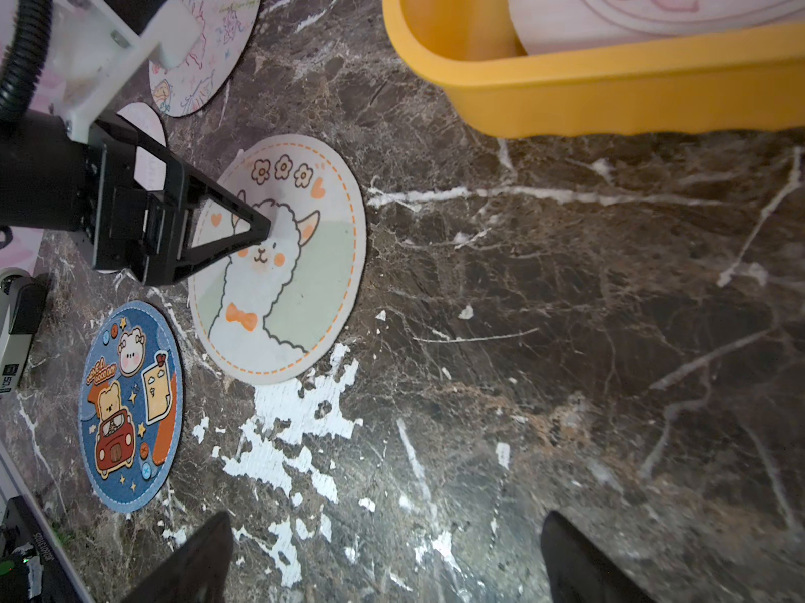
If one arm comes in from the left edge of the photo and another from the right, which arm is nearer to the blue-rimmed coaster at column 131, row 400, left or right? Left
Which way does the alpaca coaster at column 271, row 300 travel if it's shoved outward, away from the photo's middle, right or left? Left
